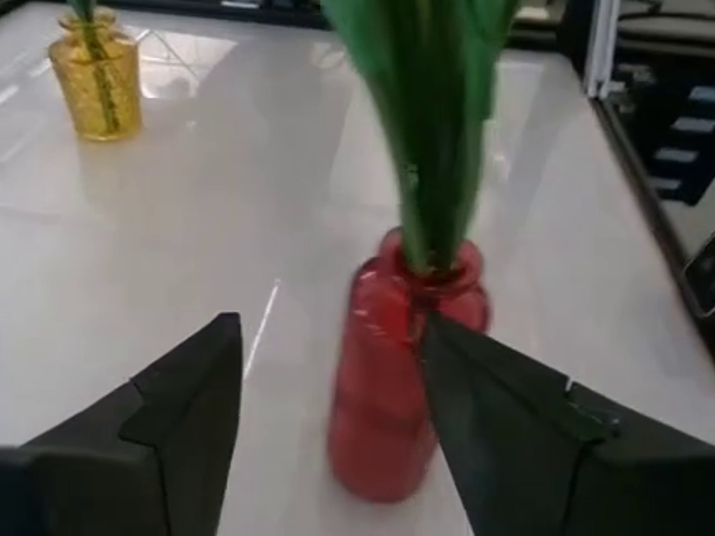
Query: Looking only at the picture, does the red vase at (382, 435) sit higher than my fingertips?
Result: no
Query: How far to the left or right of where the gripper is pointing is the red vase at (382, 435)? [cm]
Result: 2.8 to the right
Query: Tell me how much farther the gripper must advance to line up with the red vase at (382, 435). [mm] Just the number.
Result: 76
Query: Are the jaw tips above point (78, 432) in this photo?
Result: yes
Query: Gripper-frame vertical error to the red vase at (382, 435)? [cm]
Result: 8.8 down
